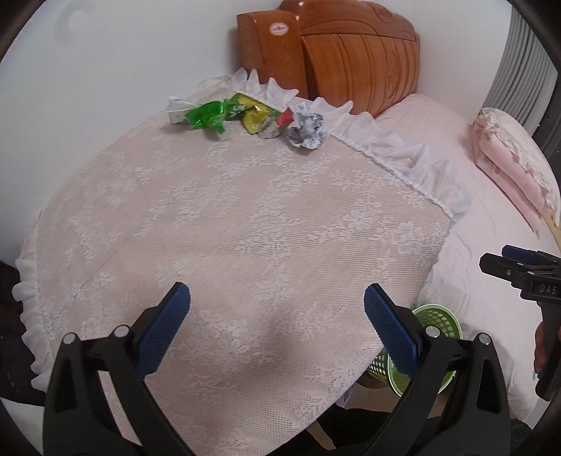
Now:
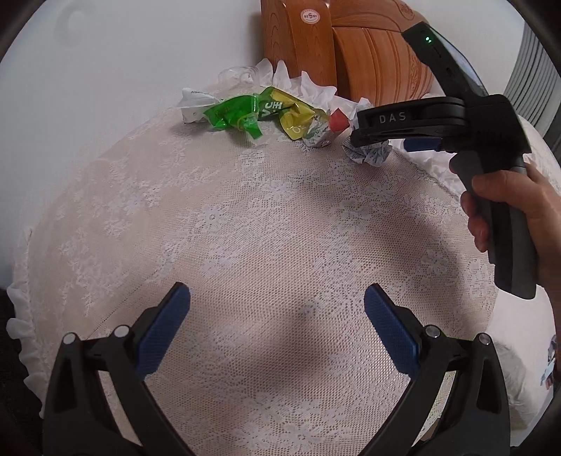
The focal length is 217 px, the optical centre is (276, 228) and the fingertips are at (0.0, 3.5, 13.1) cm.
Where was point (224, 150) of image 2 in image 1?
[199, 143]
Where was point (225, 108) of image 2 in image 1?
[201, 112]
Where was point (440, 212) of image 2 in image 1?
[371, 182]
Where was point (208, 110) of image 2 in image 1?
[188, 113]
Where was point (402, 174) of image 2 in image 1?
[338, 155]
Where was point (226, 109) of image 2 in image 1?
[201, 112]
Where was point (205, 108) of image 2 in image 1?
[186, 112]
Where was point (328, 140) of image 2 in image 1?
[276, 132]
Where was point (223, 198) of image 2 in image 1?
[194, 176]
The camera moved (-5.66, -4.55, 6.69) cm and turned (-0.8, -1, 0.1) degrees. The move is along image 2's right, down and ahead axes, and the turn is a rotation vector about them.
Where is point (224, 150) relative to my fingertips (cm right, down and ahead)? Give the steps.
Match in image 1: (199, 143)
Lens distortion: too large to triangulate
Depth: about 25.7 cm
Right of the camera: about -6.5 cm
Down from the camera: about -9.9 cm
Offset = (right, down, depth) - fingertips = (-6.5, -9.9, 25.7) - (0.0, 3.5, 13.1) = (-6.5, -13.4, 12.6) cm
Between the fingers? no
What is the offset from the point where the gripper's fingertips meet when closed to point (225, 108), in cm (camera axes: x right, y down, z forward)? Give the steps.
Match in image 1: (201, 112)
Lens distortion: too large to triangulate
Depth: about 25.0 cm
Right of the camera: about -6.7 cm
Down from the camera: about -15.8 cm
Offset = (right, down, depth) - fingertips = (-6.7, -15.8, 25.0) - (0.0, 3.5, 13.1) = (-6.7, -19.3, 11.9) cm
Between the fingers? no
